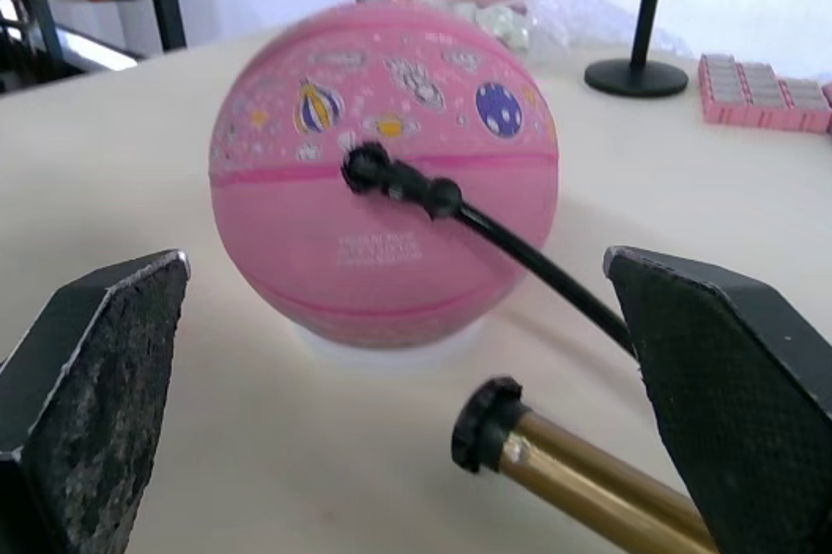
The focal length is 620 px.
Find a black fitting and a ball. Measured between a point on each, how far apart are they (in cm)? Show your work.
Black fitting: at (371, 170), depth: about 23.6 cm
Ball: at (360, 269), depth: about 26.0 cm
Difference in the image plane: about 4.0 cm
Depth difference = 26.0 - 23.6 = 2.4 cm
Distance = sqrt(difference in the image plane^2 + depth difference^2) = sqrt(4.0^2 + 2.4^2) = 4.7 cm
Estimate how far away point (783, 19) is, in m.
0.659
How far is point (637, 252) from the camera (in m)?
0.097
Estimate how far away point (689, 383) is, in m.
0.079
